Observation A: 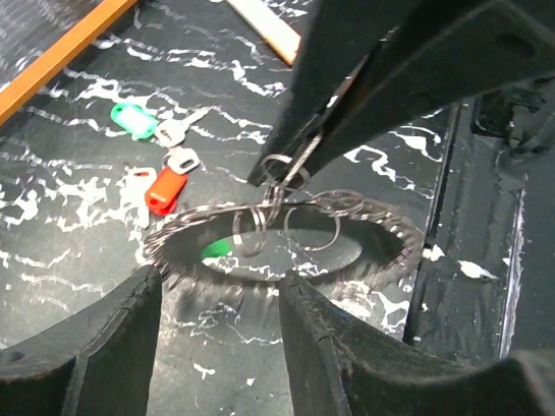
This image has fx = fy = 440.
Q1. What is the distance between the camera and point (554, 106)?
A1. 433 mm.

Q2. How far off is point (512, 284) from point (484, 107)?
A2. 163 mm.

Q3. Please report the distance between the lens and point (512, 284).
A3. 369 mm.

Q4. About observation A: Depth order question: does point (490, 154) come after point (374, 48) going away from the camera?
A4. Yep.

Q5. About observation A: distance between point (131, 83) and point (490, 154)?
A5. 333 mm.

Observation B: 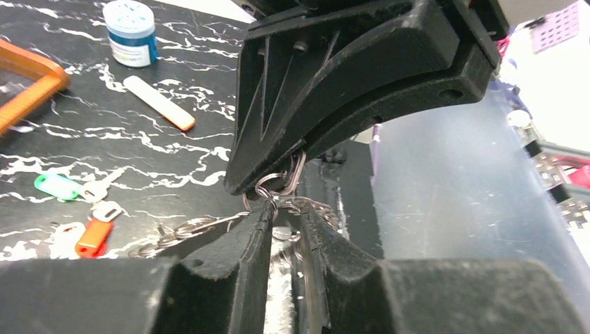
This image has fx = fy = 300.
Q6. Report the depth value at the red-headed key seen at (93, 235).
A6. 306 mm.

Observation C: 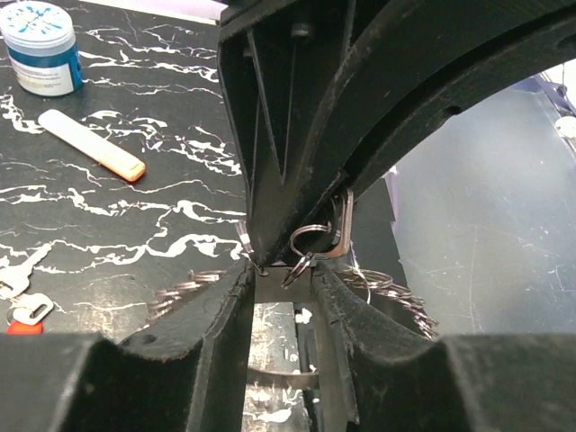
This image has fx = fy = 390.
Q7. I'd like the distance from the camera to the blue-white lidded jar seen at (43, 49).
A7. 378 mm.

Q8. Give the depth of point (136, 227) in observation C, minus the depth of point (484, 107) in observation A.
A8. -66 mm.

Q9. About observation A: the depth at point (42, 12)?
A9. 420 mm.

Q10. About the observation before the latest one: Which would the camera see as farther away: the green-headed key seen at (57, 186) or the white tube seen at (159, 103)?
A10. The white tube.

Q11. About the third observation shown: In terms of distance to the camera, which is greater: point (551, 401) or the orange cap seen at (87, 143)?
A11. The orange cap seen at (87, 143).

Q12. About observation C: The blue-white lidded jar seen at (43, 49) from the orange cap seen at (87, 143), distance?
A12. 100 mm.

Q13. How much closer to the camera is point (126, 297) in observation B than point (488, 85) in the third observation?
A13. 61 mm.

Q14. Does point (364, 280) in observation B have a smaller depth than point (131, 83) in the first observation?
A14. Yep.

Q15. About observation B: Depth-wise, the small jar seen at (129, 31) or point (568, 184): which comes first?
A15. The small jar seen at (129, 31).

